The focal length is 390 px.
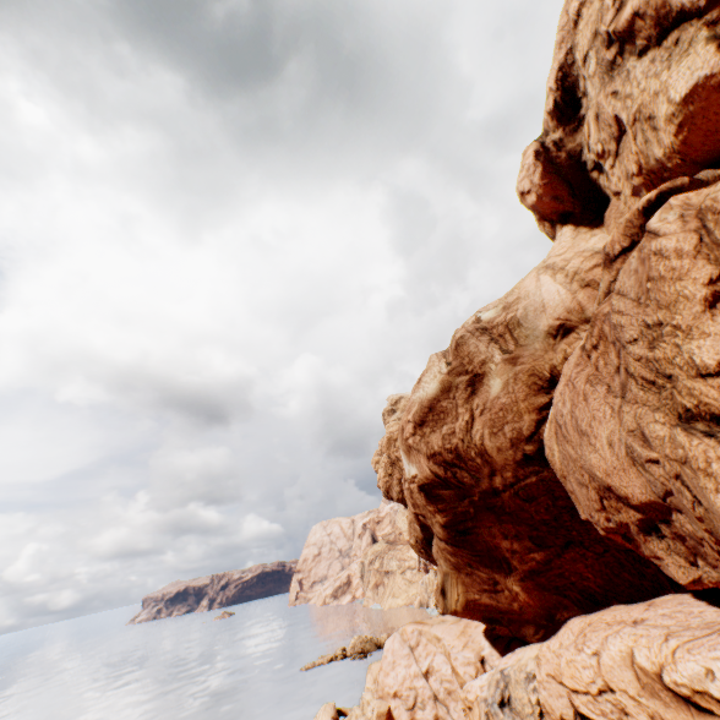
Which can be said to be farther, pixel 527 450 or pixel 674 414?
pixel 527 450

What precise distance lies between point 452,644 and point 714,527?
22984 mm

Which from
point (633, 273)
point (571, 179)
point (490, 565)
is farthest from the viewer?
point (490, 565)

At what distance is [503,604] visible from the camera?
19217 mm

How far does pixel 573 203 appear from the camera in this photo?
1674 centimetres

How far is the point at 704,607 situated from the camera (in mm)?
12858

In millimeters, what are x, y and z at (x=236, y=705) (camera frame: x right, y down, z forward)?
(-16725, 47393, 52473)

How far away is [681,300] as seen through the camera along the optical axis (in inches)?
296

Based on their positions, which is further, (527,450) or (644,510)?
(527,450)

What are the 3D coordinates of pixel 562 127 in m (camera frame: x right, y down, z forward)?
(8.71, -9.89, 16.88)

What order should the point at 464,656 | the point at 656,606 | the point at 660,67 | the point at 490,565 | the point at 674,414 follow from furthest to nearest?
the point at 464,656 → the point at 490,565 → the point at 656,606 → the point at 660,67 → the point at 674,414

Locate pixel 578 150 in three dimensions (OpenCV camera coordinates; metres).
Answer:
(9.22, -8.79, 16.53)

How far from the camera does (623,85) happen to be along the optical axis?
40.8 feet

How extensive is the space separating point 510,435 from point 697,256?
35.7 feet

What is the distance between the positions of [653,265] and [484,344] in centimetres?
985

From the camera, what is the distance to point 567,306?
50.9ft

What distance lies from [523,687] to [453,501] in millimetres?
8998

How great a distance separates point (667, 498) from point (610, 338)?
4319 mm

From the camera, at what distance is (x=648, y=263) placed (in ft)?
27.6

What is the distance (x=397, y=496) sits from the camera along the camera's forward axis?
202 ft

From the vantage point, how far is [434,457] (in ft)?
62.1

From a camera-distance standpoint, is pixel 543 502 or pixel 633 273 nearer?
pixel 633 273

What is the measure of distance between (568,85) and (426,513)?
20.7 m
